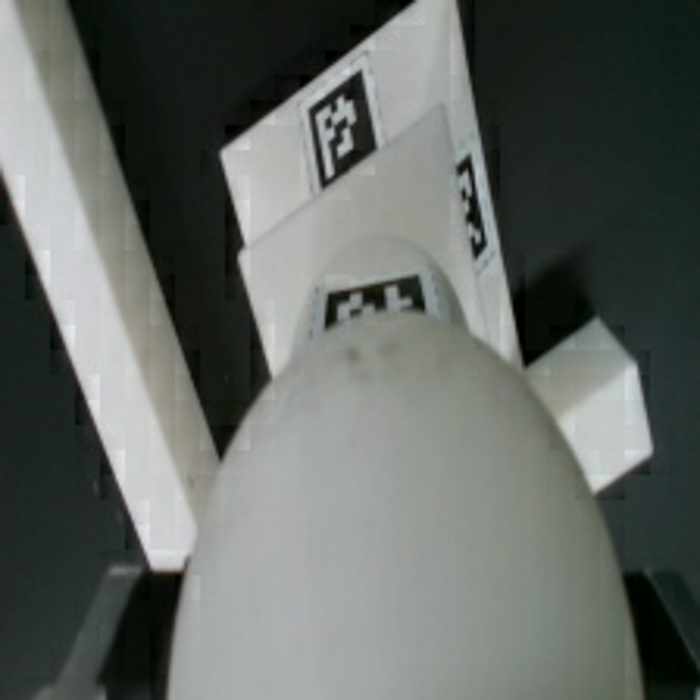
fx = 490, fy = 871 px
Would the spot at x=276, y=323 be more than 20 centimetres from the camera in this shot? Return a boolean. false
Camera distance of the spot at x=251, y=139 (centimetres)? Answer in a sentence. The distance from the camera to the spot at x=251, y=139 is 17.3 centimetres.
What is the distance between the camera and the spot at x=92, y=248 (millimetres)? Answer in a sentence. The camera is separated from the spot at x=92, y=248 by 157 millimetres.
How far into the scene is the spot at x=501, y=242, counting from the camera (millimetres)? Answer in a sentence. The range from the camera to the spot at x=501, y=242 is 188 millimetres.
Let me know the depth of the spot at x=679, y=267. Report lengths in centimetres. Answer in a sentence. The distance between the lens and the spot at x=679, y=267 is 18.8 centimetres.
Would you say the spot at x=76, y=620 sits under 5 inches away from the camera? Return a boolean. false
